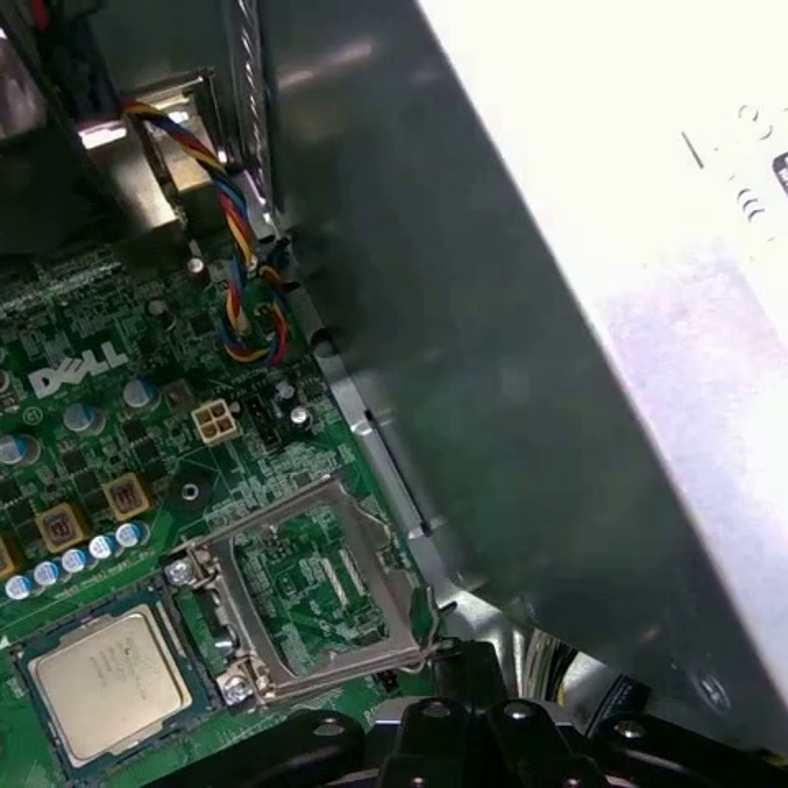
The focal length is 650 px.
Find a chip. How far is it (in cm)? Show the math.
Location: (125, 493)
Edge pixels: (116, 478), (135, 514)
Size in pixels = √((135 - 116)² + (514 - 478)²) = 41 px
Real size ≈ 1.1 cm
Distance from the camera = focal length · real size / size in pixels = 650 · 1.1 / 41 = 17.4 cm
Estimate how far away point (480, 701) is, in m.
0.12
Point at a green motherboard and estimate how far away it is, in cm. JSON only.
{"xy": [112, 444], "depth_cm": 18.6}
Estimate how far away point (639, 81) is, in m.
0.07
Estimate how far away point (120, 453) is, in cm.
18.6
